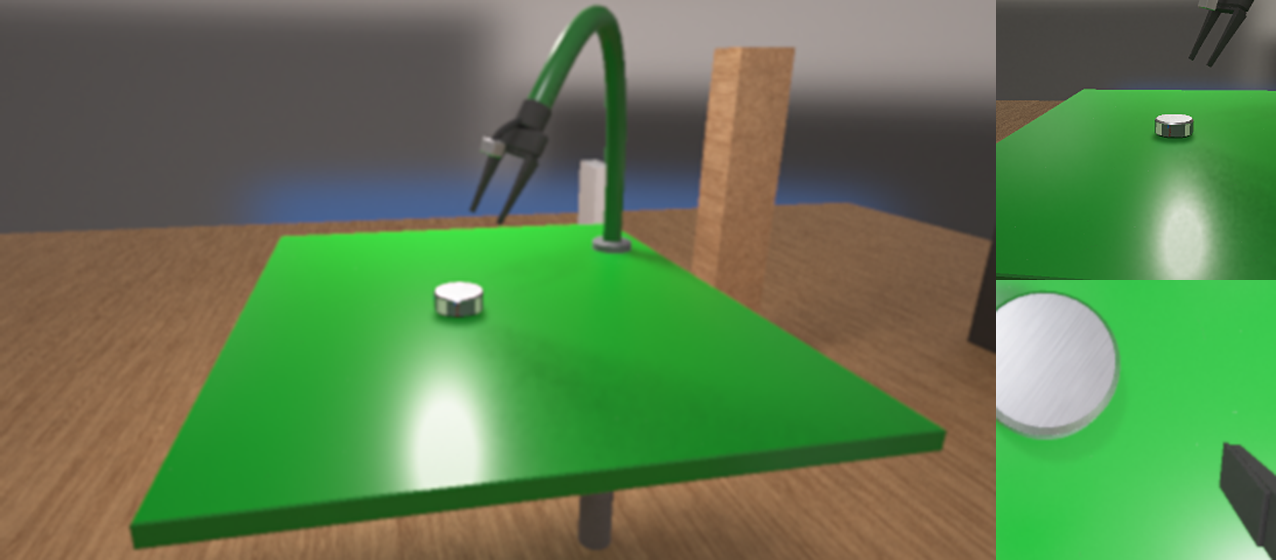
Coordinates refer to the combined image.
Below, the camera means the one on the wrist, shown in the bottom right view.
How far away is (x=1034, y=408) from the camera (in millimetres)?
217

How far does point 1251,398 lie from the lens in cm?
28.8

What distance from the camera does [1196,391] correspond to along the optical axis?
0.279 meters

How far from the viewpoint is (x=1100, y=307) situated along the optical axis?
27.1cm

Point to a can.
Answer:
(1045,363)
